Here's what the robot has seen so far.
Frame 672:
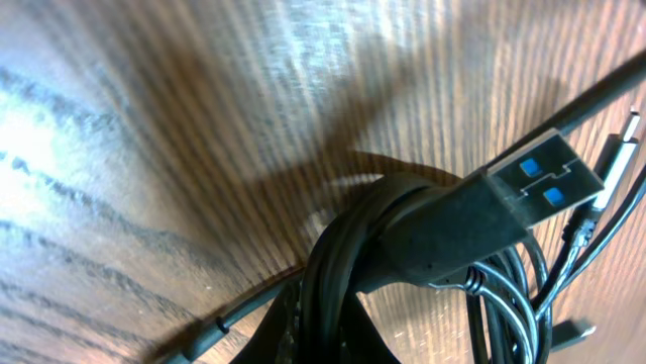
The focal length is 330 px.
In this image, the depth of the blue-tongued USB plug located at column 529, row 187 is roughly 7.1 cm.
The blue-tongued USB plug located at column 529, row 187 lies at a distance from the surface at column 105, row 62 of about 8.9 cm.
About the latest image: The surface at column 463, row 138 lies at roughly 10.3 cm from the camera.
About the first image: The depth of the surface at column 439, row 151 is 10.3 cm.
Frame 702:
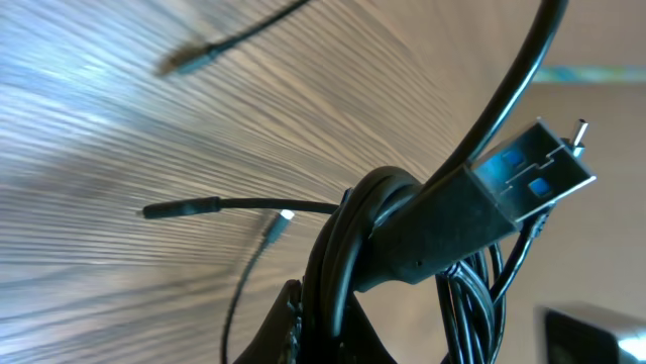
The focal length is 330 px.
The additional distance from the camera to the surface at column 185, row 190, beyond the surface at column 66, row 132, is 5.5 cm.
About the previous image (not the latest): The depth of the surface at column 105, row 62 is 6.1 cm.
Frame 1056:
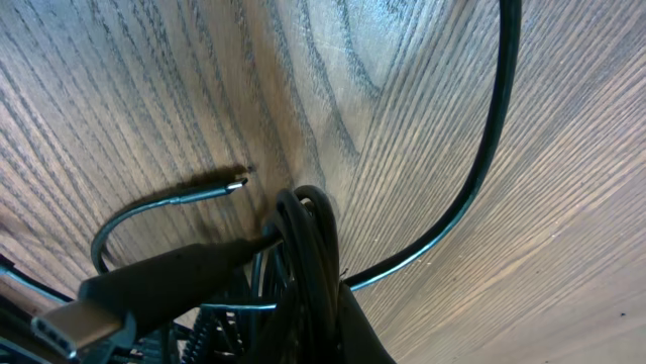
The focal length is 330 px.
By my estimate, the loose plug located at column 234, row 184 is 14.8 cm from the camera.
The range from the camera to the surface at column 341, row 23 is 10.2 cm.
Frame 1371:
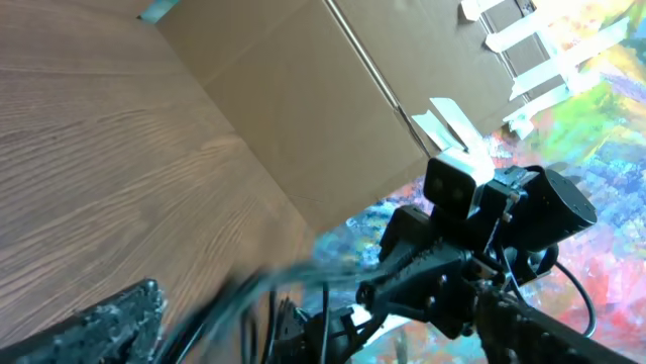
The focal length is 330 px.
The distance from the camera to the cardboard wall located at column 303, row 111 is 97.2 cm.
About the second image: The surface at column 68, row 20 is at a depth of 15.5 cm.
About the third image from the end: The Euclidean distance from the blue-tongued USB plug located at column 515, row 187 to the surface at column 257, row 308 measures 25.9 cm.
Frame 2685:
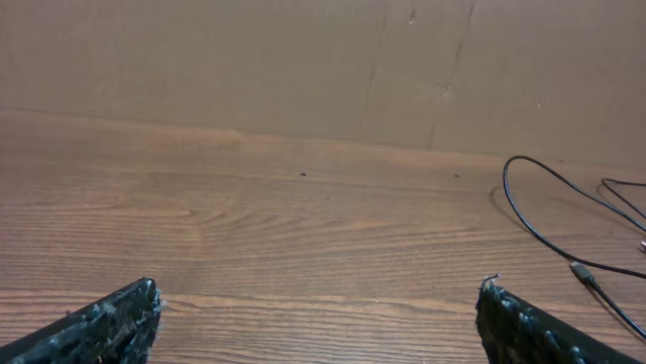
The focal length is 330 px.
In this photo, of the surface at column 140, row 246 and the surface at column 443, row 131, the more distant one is the surface at column 443, row 131.
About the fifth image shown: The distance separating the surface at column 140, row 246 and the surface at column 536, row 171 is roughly 67.0 cm.
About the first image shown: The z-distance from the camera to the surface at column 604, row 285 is 22.4 cm.
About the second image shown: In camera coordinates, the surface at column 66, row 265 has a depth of 17.3 cm.
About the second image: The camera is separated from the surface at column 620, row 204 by 72.0 cm.
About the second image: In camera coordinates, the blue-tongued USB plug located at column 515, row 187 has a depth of 8.3 cm.
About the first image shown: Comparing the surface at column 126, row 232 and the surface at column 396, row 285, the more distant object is the surface at column 396, row 285.
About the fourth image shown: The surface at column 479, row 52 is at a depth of 89.1 cm.
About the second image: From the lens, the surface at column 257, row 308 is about 29.1 cm away.
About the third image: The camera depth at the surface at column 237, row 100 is 11.9 cm.
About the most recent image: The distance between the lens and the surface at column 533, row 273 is 37.2 cm.
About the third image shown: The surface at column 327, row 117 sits 12.9 cm from the camera.
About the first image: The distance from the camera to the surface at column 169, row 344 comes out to 10.5 cm.
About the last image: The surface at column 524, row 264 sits 38.4 cm from the camera.
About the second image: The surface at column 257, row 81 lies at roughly 24.5 cm from the camera.
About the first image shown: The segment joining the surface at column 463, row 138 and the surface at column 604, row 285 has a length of 21.0 cm.
